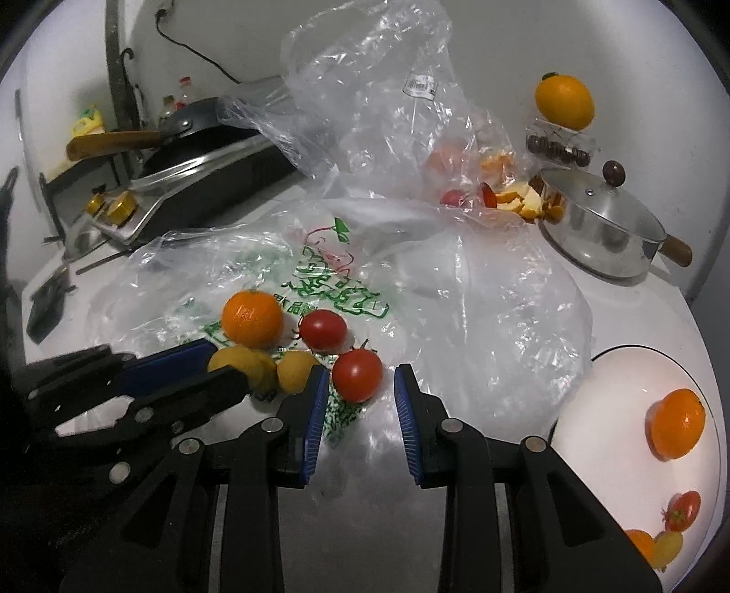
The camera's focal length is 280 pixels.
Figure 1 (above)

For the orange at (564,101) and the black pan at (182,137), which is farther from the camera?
the black pan

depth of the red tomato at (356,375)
133 millimetres

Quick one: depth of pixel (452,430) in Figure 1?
72 millimetres

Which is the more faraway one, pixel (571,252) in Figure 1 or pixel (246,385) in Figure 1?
pixel (571,252) in Figure 1

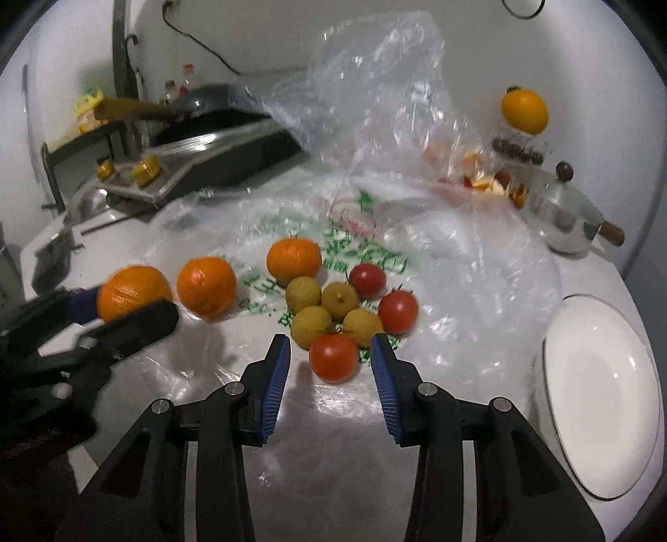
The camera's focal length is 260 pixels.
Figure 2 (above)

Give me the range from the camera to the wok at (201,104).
353 millimetres

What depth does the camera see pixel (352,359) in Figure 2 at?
132 millimetres

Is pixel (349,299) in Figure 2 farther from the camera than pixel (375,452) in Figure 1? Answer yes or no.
yes

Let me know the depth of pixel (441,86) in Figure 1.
216 millimetres

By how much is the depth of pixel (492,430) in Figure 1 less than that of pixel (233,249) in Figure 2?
129 millimetres

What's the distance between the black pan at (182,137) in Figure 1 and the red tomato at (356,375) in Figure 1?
465 millimetres

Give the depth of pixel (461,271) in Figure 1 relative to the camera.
122 millimetres

